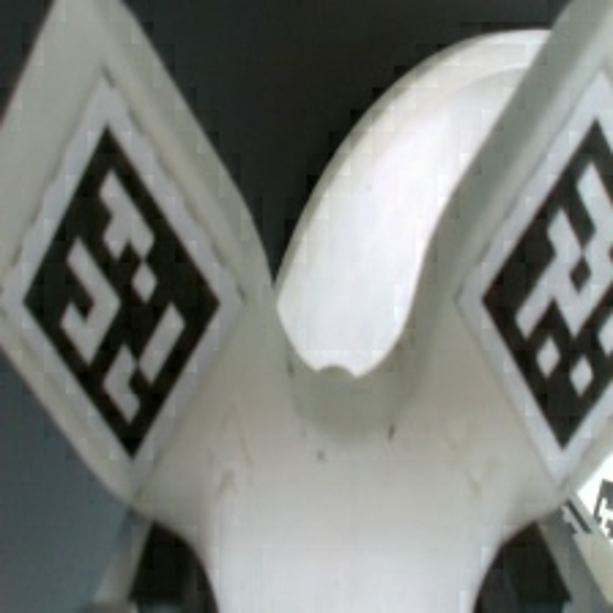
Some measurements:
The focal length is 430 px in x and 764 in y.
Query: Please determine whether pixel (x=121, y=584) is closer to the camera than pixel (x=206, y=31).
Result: Yes.
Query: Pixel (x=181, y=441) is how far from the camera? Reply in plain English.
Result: The depth is 6.5 centimeters.
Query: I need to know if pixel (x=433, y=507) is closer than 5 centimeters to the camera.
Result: No.
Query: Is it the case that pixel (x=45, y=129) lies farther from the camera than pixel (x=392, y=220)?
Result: No.
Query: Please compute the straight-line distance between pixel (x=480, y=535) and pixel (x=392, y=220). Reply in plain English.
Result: Straight line: 10.2 centimeters.
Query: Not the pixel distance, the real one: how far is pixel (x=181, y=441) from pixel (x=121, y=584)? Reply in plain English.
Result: Best guess: 1.6 centimeters.
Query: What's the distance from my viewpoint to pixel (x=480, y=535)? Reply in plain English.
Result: About 7.0 centimeters.
